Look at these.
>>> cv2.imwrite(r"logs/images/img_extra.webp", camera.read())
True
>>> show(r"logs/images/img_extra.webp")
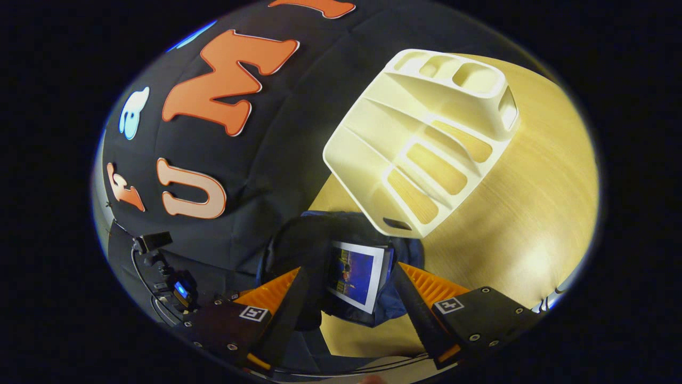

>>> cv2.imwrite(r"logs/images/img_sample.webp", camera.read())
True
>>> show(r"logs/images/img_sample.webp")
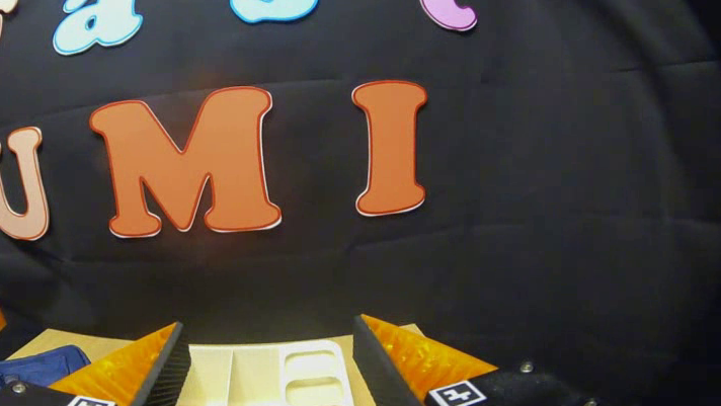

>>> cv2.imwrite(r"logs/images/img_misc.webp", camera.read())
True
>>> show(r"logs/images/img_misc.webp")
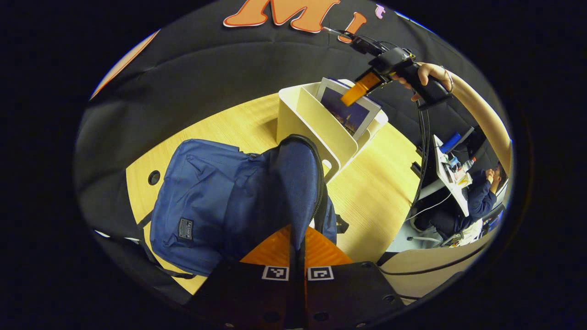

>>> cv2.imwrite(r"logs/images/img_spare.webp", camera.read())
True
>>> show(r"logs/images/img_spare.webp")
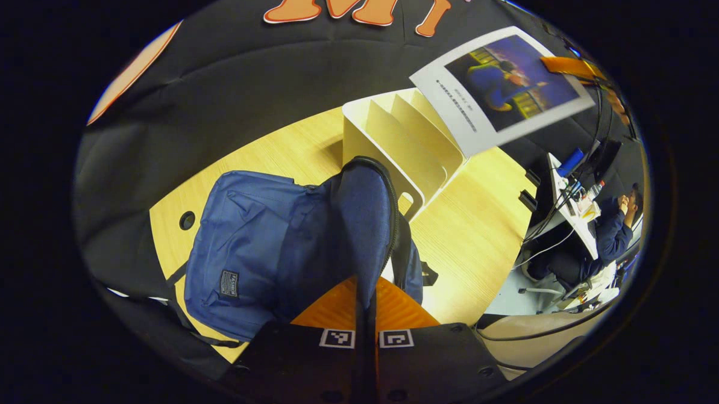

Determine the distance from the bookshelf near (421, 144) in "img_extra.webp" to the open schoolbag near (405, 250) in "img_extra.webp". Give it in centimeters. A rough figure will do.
27
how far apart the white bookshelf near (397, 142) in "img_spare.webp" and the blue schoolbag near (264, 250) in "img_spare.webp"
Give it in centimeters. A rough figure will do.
34
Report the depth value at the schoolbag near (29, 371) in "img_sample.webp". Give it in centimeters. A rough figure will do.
30
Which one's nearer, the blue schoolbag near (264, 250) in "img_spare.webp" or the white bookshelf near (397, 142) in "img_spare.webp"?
blue schoolbag
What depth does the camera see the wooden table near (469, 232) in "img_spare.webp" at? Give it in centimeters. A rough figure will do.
42
